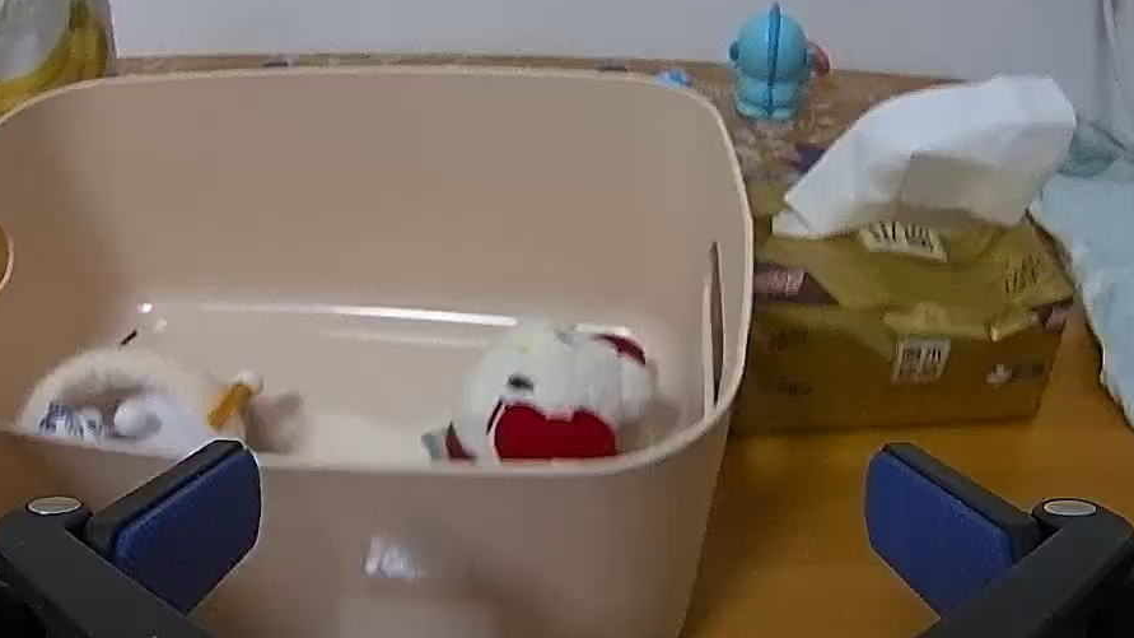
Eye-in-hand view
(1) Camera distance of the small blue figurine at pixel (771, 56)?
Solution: 55.2 centimetres.
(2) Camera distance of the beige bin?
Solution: 40.1 centimetres.
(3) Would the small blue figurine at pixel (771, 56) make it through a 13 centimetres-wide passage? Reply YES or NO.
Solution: YES.
